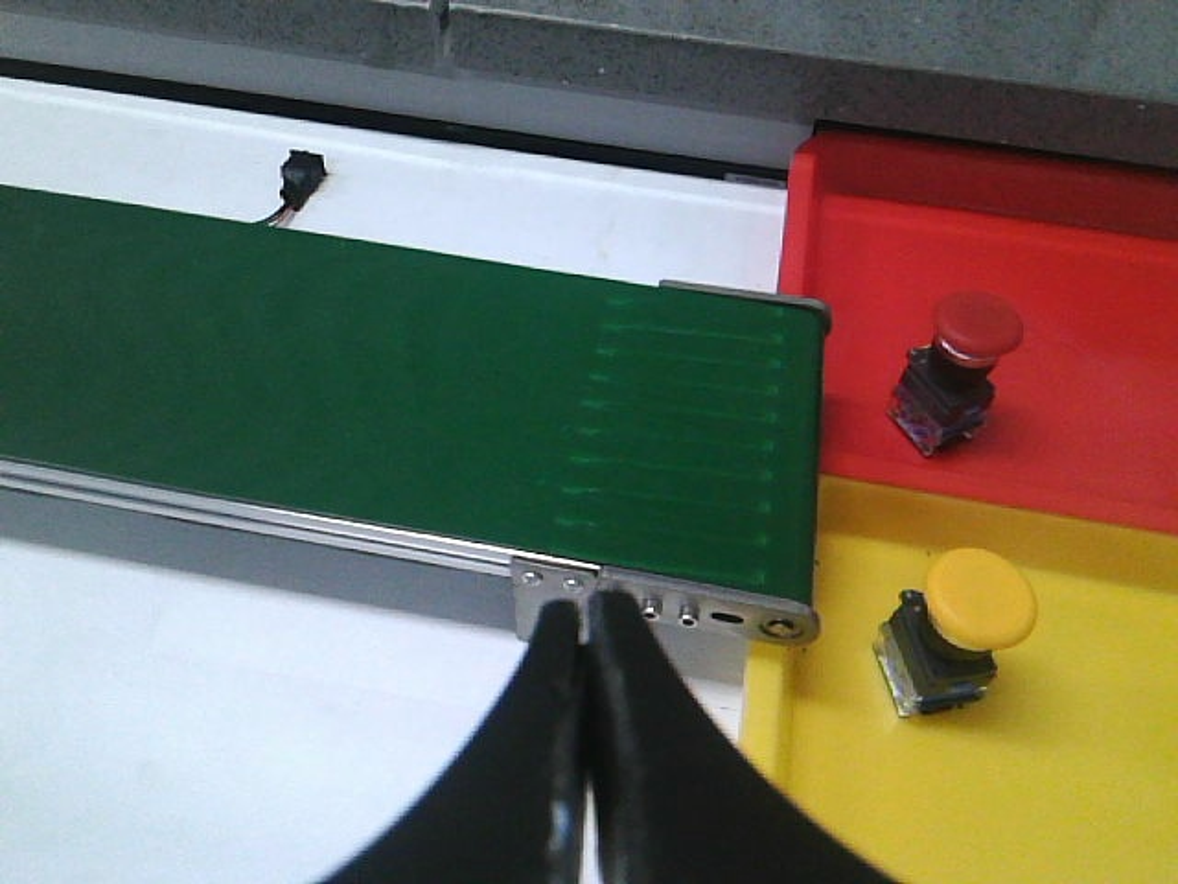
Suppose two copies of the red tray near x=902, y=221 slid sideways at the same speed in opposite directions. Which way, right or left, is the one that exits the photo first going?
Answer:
Right.
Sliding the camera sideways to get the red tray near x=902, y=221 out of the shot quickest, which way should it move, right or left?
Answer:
Left.
